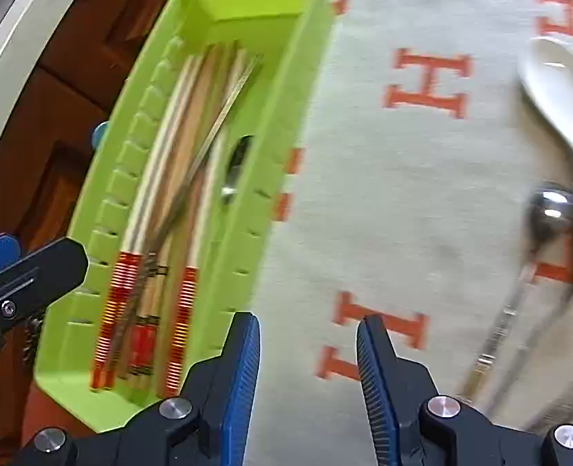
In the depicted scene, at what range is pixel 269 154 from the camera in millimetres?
214

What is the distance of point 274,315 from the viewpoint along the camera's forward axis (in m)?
0.223

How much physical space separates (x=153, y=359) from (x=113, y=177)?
4.65 inches

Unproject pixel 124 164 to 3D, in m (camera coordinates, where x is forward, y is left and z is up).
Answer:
(0.263, 0.108, 0.045)

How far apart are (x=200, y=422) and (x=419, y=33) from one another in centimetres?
24.4

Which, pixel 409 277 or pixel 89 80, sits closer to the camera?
pixel 409 277

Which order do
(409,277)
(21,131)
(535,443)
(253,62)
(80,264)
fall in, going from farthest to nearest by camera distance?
(21,131) > (253,62) > (409,277) > (80,264) > (535,443)

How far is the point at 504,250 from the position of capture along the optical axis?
18.4cm

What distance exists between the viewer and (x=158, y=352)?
23.9 cm

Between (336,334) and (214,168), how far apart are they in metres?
0.124

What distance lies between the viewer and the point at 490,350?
175mm

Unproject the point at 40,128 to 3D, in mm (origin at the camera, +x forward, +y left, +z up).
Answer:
(349, 238, 99)

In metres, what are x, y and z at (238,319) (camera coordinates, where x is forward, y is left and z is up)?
(0.119, 0.014, -0.025)

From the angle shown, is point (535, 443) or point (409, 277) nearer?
point (535, 443)

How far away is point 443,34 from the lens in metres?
0.225

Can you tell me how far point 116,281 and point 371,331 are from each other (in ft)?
0.662

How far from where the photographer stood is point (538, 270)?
0.175 meters

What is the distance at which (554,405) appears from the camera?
155mm

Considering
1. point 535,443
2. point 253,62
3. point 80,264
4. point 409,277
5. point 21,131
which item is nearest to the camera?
point 535,443

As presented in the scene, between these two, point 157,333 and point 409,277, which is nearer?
point 409,277

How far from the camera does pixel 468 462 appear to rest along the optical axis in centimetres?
6.0

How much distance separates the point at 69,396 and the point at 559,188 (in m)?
0.297

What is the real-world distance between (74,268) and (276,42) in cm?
20.5
